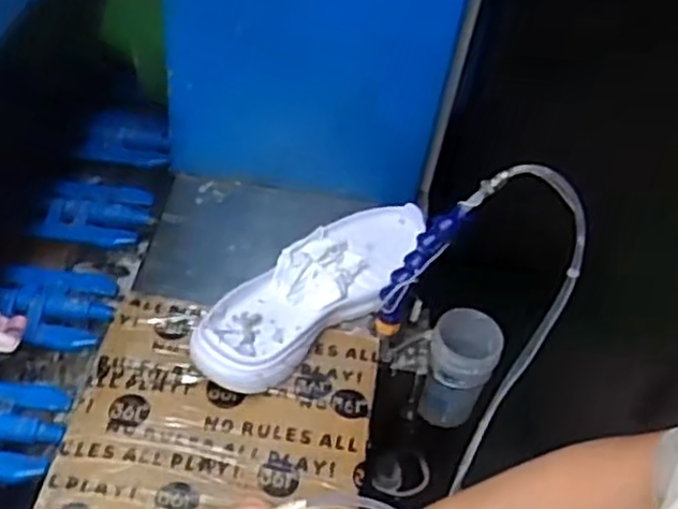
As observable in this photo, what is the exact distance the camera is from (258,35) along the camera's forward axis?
0.79 metres

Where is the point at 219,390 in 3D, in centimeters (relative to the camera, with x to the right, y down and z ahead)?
(-10.4, 11.8, 67.9)

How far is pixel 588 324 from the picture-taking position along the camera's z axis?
1416 millimetres

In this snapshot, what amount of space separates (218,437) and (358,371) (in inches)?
5.80

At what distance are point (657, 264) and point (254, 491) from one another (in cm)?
91.3

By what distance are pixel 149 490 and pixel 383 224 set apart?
0.36 metres

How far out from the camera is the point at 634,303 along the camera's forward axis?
1.37 meters

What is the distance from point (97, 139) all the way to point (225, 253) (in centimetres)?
25.2

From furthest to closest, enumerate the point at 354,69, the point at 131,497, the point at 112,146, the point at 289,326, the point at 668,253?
1. the point at 668,253
2. the point at 112,146
3. the point at 354,69
4. the point at 289,326
5. the point at 131,497

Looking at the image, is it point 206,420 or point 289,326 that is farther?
point 289,326

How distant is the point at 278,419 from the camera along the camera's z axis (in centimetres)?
66.9

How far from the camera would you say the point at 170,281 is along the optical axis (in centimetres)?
78.0

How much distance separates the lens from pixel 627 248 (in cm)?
127.1

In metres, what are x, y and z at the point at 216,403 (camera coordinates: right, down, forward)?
(-0.106, 0.128, 0.673)

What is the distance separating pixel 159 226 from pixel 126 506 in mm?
324

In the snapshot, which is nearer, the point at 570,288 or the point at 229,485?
the point at 229,485

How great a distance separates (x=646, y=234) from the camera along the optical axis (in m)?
1.25

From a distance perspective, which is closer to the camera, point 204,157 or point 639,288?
point 204,157

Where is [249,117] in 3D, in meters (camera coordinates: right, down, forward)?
(-0.099, -0.151, 0.865)

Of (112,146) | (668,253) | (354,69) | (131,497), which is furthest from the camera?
(668,253)

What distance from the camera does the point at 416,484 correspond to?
1.16 m

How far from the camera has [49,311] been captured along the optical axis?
0.76m

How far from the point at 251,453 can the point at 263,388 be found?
6.2cm
